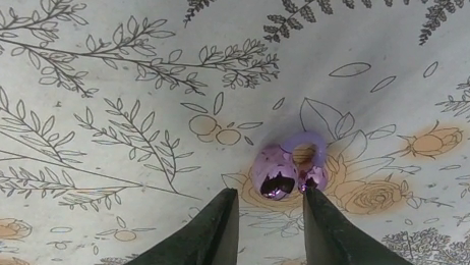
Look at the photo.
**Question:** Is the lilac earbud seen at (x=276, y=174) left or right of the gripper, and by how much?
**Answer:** right by 0.2 cm

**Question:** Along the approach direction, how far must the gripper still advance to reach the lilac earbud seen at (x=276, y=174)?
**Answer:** 0.6 cm

